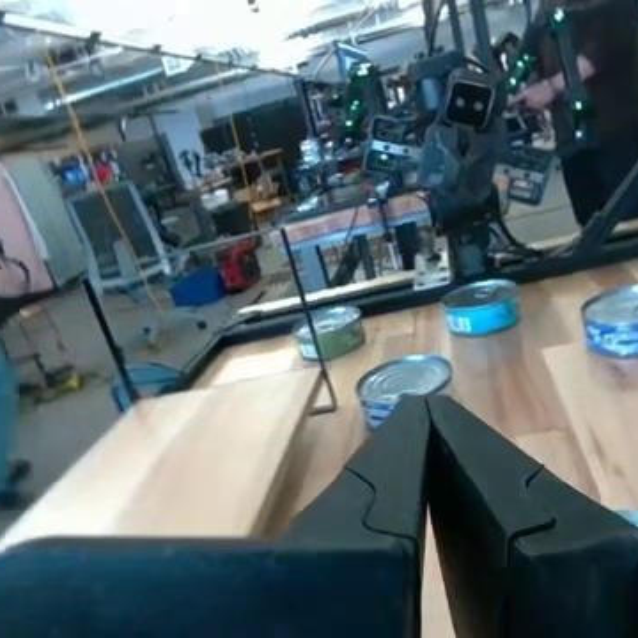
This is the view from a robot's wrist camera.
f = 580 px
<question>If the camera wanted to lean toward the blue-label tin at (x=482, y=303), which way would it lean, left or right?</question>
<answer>right</answer>
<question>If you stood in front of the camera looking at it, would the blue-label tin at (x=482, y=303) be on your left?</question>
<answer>yes</answer>
